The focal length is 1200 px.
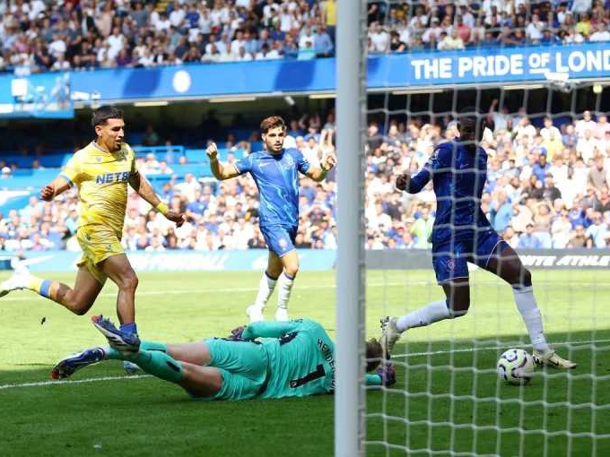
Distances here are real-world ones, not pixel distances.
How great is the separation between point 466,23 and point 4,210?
25.8 meters

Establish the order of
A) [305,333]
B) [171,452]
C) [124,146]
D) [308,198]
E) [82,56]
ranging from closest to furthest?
[171,452] < [305,333] < [124,146] < [308,198] < [82,56]

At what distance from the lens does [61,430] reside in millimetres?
6734

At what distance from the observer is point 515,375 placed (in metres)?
8.10

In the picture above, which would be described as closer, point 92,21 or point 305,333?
point 305,333

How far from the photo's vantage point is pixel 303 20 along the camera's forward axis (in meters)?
31.5

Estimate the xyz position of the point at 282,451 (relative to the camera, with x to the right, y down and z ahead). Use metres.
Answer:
(-0.12, 1.13, 6.05)

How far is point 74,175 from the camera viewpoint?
9.81 meters

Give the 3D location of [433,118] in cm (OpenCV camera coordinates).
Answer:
(81, -69, 749)

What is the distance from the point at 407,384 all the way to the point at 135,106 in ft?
94.2

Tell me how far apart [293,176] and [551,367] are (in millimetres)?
4043

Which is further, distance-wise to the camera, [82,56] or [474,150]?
[82,56]

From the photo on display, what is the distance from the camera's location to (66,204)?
107 feet

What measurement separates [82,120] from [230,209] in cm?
980

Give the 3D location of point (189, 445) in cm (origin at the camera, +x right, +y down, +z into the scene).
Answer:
(-60, 112, 619)

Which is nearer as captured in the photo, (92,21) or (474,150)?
(474,150)

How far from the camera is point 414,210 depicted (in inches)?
623

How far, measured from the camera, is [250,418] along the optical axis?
7041mm

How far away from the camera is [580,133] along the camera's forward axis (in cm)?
918

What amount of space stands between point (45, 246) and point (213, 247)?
4993 mm

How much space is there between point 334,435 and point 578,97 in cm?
368

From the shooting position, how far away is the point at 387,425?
21.8 ft

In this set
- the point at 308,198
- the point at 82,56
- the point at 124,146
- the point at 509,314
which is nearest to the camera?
the point at 124,146
